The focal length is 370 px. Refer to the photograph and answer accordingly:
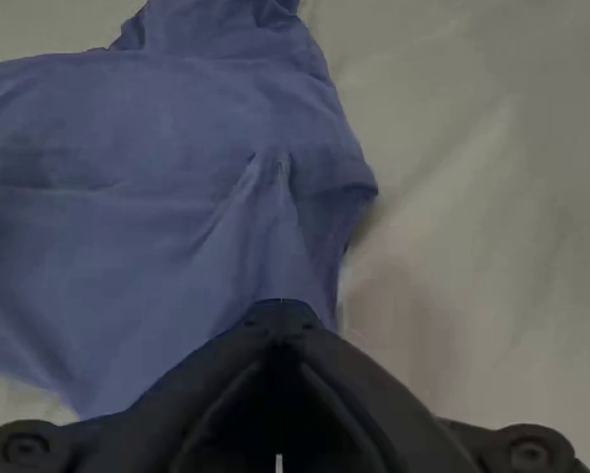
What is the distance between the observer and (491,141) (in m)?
0.24

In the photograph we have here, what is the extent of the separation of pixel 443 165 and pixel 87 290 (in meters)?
0.24

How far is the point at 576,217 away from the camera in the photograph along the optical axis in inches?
8.21

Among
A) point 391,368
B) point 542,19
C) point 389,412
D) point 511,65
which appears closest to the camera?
point 389,412

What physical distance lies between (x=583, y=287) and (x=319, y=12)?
36.2 centimetres

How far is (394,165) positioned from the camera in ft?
0.79

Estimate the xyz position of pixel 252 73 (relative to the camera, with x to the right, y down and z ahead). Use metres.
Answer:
(-0.033, -0.124, 0.259)

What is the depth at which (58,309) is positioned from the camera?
190mm

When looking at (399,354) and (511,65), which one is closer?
(399,354)

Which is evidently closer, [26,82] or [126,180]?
[126,180]

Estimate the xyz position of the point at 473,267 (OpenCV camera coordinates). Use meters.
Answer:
(0.106, 0.023, 0.204)

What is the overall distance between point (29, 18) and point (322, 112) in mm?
566

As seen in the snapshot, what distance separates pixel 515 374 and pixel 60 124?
0.35 metres

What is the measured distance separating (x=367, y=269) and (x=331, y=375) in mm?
135

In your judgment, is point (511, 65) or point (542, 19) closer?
point (511, 65)

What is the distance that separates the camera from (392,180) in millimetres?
235

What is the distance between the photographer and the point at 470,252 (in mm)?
208

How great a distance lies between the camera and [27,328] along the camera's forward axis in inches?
7.26

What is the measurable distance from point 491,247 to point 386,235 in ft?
0.22

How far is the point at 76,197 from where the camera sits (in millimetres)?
216

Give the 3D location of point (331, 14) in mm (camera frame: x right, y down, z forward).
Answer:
(42, -237, 343)

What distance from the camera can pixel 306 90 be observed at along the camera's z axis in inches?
10.00

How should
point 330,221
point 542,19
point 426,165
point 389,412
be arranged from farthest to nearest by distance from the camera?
point 542,19 > point 426,165 > point 330,221 > point 389,412
